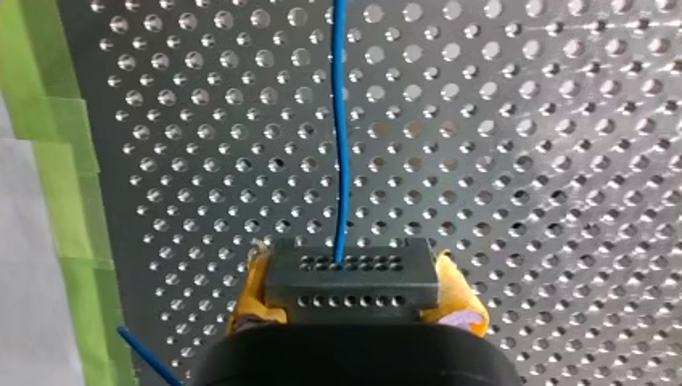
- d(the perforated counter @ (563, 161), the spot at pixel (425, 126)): 7.9 centimeters
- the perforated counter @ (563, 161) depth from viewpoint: 26.9 centimeters
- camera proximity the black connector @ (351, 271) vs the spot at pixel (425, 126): the black connector @ (351, 271)
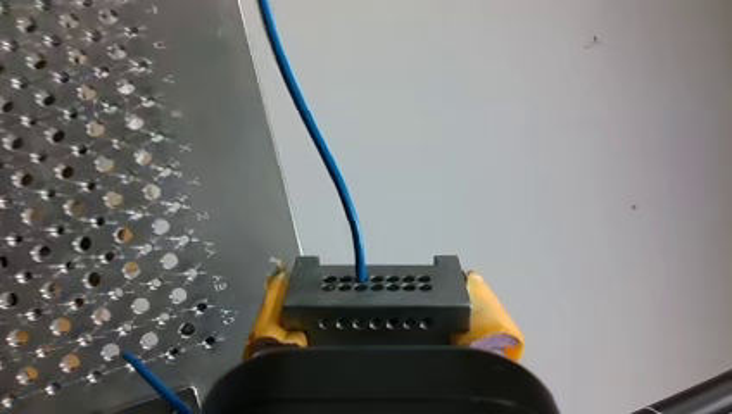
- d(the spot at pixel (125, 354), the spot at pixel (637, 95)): 118.8 centimeters
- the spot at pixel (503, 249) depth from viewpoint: 103.0 centimeters
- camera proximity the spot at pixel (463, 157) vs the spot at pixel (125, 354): the spot at pixel (125, 354)
